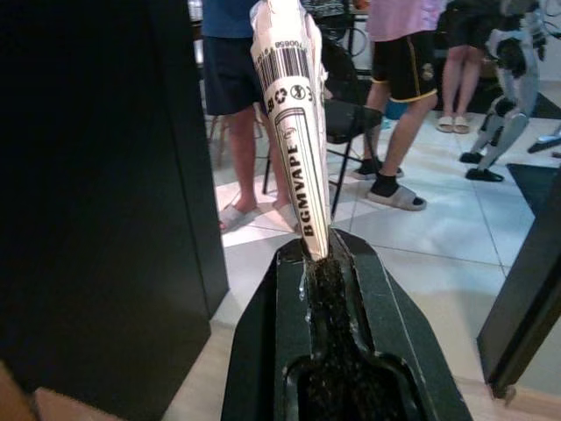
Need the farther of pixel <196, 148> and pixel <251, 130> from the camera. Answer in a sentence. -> Pixel <251, 130> is the more distant one.
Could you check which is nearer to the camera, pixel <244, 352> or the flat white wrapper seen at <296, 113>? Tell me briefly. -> Looks like pixel <244, 352>.
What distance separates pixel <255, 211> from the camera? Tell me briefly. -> 1.522 m, roughly.
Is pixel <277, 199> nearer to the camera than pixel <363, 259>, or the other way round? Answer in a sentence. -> Pixel <363, 259> is nearer the lens.
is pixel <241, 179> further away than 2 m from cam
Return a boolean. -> false
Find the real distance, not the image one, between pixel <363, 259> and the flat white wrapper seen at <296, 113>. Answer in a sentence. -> The distance is about 0.040 m.
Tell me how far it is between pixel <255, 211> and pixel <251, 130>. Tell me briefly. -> Roughly 0.374 m in a straight line.
